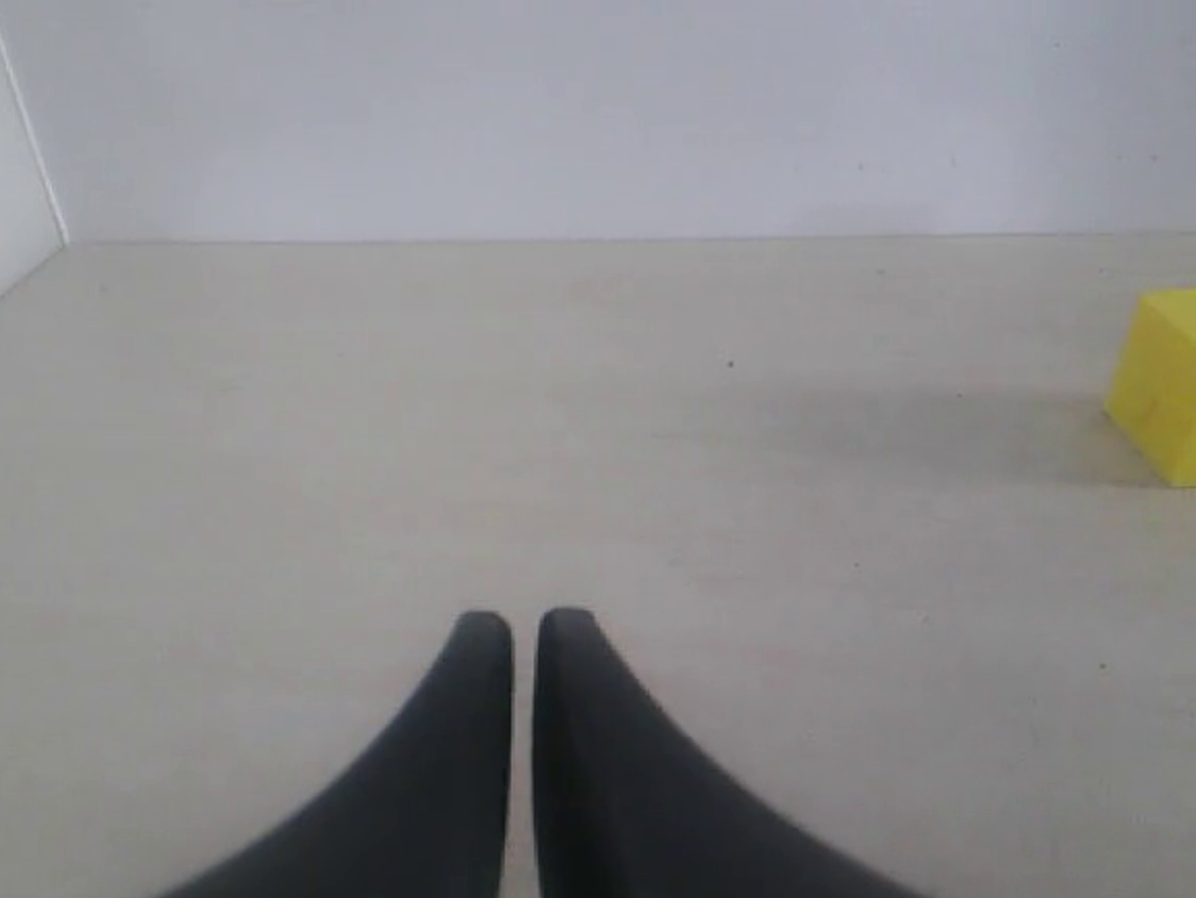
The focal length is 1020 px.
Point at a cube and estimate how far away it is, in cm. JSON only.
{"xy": [1157, 381], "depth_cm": 42.6}
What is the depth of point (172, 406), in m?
0.534
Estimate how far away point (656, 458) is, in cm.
46.3
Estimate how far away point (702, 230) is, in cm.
66.9
